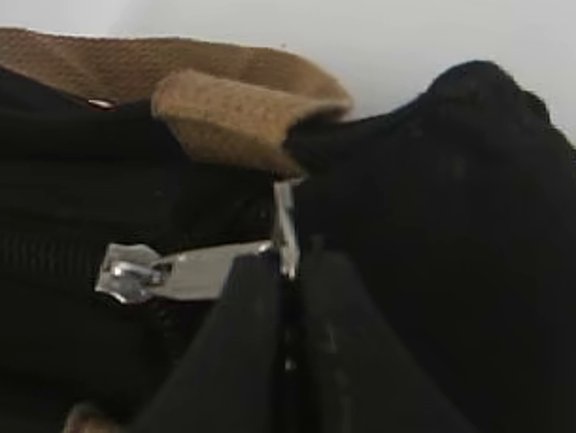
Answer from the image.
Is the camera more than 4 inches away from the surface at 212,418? No.
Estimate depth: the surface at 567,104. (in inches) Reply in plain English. Looks like 12.6 inches.
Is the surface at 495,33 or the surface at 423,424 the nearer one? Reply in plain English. The surface at 423,424 is nearer.
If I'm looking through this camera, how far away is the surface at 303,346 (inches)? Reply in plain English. Close to 4.1 inches.
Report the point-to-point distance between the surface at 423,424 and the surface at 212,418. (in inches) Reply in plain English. 0.7 inches or so.
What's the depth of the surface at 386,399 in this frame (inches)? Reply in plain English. Its depth is about 3.4 inches.
